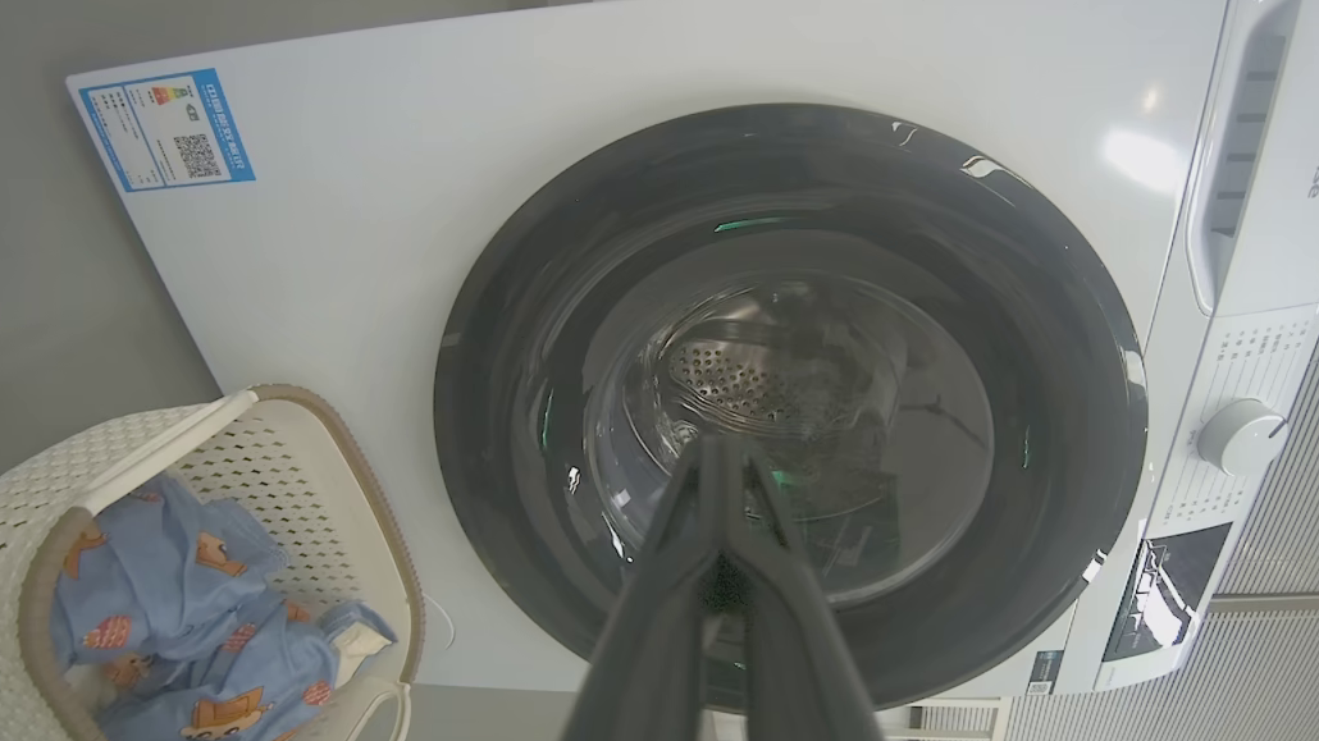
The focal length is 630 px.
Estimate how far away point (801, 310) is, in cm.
45.1
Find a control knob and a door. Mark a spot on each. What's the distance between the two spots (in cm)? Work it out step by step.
Control knob: at (1238, 437), depth ≈ 43.0 cm
Door: at (1046, 355), depth ≈ 38.4 cm
Difference across the image ≈ 16.8 cm
Depth difference = 43.0 - 38.4 = 4.6 cm
Distance = √(difference across the image² + depth difference²) = √(16.8² + 4.6²) = 17.4 cm
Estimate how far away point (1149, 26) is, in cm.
31.7
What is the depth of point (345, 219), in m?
0.396
